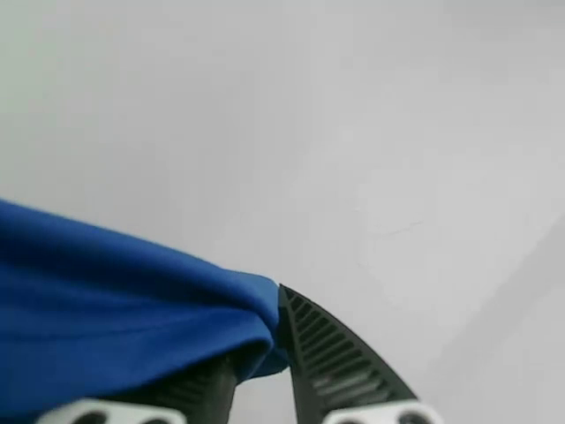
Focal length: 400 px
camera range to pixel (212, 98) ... 51 centimeters
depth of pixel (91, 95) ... 49 centimeters
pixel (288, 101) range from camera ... 53 centimeters
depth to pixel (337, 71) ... 54 centimeters
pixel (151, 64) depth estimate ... 50 centimeters
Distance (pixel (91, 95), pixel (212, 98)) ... 14 centimeters
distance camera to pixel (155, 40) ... 49 centimeters
